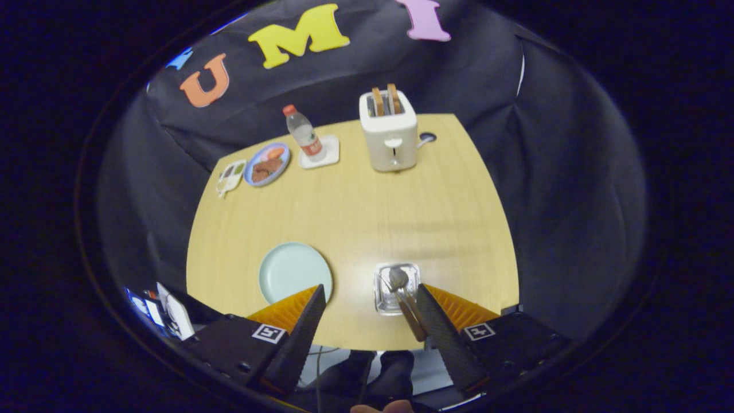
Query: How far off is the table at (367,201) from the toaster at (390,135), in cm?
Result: It comes to 18.7 centimetres.
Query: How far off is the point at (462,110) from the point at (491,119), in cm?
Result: It comes to 16.0 centimetres.
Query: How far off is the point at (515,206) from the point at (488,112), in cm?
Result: It comes to 51.5 centimetres.
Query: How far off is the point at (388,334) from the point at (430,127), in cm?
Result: It comes to 67.7 centimetres.
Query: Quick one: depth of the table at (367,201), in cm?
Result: The table at (367,201) sits about 44.5 centimetres away.
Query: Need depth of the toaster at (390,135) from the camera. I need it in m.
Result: About 0.342 metres from the camera.
